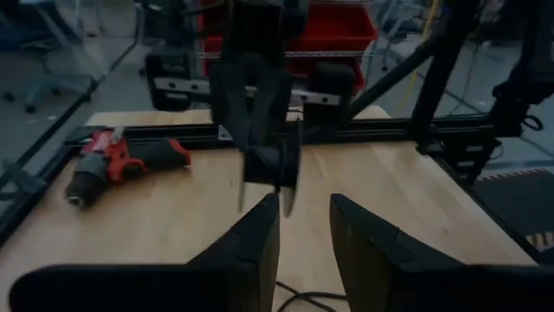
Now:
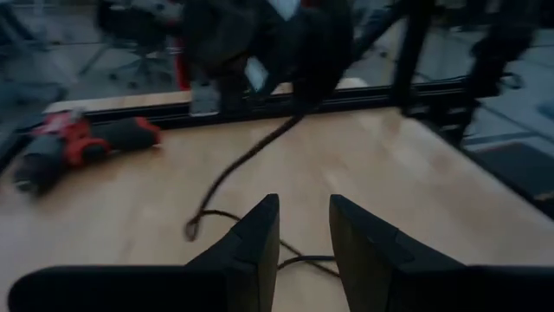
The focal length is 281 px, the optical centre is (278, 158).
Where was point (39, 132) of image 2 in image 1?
[87, 150]
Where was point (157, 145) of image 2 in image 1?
[187, 166]
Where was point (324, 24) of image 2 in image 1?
moved
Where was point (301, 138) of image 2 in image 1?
[319, 168]
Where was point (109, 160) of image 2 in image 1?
[144, 177]
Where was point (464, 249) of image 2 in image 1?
hidden
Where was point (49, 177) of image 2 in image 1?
[94, 192]
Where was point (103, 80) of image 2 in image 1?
[132, 74]
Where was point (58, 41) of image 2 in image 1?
[93, 33]
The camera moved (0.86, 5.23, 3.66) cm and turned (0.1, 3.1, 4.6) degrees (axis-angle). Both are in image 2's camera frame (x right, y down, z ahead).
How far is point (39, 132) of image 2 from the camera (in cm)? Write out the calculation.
Match in image 1: (87, 150)
Lens distortion: small
Corrected for the turn = (87, 150) rotated by (-0.1, -3.1, -4.6) degrees = (64, 167)
Disparity in y = 167 - 132 = 35 px
Pixels from centre = 167 - 158 = 9 px
Depth = (focal length * move down - pixels from centre * move ahead) / disparity = (281 * 5.23 - 9 * 3.66) / 35 = (1469.63 - 32.94) / 35 = 1436.69 / 35 = 41.0 cm
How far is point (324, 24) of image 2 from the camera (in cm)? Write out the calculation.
Match in image 1: it moved, so can't triangulate
Estimated depth ~ 14.3 cm
